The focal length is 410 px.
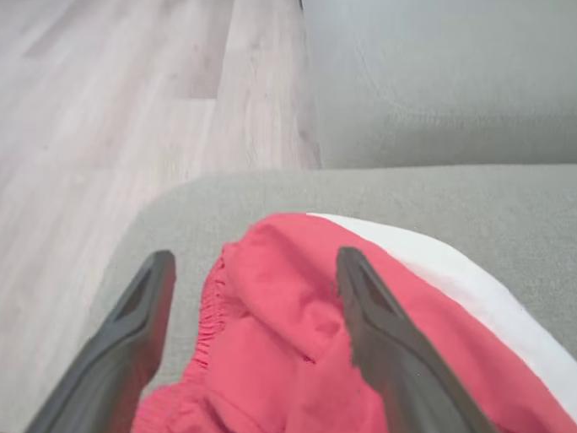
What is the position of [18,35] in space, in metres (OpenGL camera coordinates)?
(-1.040, 0.703, -1.496)

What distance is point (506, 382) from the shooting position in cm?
13.2

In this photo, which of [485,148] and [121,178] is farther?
[121,178]

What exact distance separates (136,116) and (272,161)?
0.42m

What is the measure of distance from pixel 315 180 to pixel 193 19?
4.677ft

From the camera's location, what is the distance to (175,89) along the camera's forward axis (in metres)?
1.18

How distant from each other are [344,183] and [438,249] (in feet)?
0.65

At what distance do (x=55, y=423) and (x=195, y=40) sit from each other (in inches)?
60.45

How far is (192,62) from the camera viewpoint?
1303 mm

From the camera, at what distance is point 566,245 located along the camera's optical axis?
12.00 inches

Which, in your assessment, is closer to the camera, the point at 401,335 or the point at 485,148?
the point at 401,335

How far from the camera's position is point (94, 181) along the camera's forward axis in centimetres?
91.0

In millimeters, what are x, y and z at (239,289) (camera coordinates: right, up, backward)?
(-21, -33, -181)

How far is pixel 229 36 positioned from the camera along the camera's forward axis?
1436 mm

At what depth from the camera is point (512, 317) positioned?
0.15 meters

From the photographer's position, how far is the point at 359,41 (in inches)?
24.92

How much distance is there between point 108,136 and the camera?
3.381 feet

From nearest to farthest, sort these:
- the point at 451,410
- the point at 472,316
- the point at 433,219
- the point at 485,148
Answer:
1. the point at 451,410
2. the point at 472,316
3. the point at 433,219
4. the point at 485,148

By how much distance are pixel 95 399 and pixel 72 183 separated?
96.8 cm

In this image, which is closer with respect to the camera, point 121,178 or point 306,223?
point 306,223

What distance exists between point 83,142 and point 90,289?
0.47 meters

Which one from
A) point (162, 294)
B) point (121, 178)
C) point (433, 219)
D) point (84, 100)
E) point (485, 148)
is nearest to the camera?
point (162, 294)

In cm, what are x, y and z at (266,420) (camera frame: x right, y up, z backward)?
(-0.8, -7.0, -13.9)
